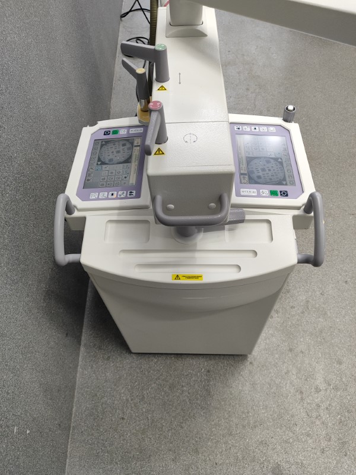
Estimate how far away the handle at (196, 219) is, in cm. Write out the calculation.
Edges: (153, 210), (230, 209)
True size ≈ 17.9 cm
Apparent size = √((230 − 153)² + (210 − 209)²) = 77 px
Focal length ≈ 330 px
Depth = focal length × true size / apparent size = 330 × 17.9 / 77 = 76.7 cm
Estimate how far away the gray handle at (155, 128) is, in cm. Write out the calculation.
Edges: (156, 100), (150, 155)
True size ≈ 12.3 cm
Apparent size = √((156 − 150)² + (155 − 100)²) = 55 px
Depth = focal length × true size / apparent size = 330 × 12.3 / 55 = 73.8 cm
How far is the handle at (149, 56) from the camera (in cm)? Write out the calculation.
Edges: (121, 51), (167, 51)
True size ≈ 12.9 cm
Apparent size = 167 − 121 = 46 px
Depth = focal length × true size / apparent size = 330 × 12.9 / 46 = 92.5 cm
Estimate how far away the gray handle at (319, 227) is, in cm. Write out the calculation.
Edges: (318, 192), (309, 264)
True size ≈ 19.2 cm
Apparent size = √((318 − 309)² + (264 − 192)²) = 73 px
Depth = focal length × true size / apparent size = 330 × 19.2 / 73 = 86.8 cm
